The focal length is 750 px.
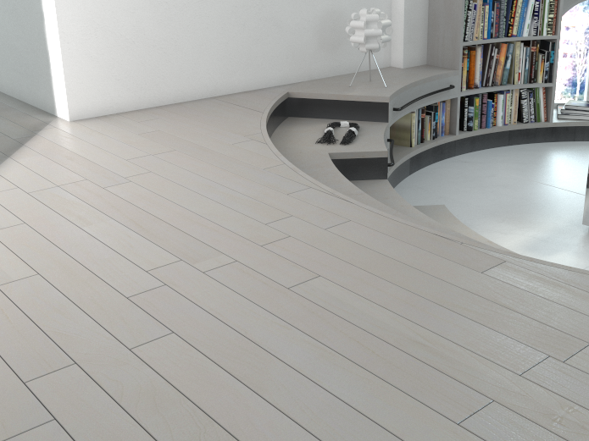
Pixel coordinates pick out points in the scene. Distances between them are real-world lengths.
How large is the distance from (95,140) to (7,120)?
77 centimetres

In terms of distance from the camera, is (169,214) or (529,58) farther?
(529,58)

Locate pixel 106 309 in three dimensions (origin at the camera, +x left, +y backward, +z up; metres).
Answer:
(0.54, -2.24, -0.26)

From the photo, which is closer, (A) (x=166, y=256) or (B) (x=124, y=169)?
(A) (x=166, y=256)

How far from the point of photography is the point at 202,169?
3.46 m

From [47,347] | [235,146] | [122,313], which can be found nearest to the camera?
[47,347]

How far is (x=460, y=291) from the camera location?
2263 mm

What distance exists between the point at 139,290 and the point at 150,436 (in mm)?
722

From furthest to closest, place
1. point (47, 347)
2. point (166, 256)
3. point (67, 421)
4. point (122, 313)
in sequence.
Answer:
point (166, 256) → point (122, 313) → point (47, 347) → point (67, 421)

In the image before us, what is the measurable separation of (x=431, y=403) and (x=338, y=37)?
161 inches

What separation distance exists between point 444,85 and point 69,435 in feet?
14.7

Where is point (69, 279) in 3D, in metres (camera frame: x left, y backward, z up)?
(0.70, -2.43, -0.18)

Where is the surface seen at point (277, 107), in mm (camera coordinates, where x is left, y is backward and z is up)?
(108, -4803, 728)

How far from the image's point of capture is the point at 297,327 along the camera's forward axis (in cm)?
210

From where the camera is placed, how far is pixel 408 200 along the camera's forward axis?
5006 millimetres

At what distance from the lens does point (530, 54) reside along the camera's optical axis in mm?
5961

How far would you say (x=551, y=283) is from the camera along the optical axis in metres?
2.29

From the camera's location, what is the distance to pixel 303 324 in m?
2.11

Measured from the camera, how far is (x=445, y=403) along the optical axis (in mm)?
1748

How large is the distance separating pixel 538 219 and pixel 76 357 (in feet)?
11.1

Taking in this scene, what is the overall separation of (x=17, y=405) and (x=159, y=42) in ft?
10.3

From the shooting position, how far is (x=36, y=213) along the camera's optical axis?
2.99 metres

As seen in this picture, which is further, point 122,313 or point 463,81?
point 463,81
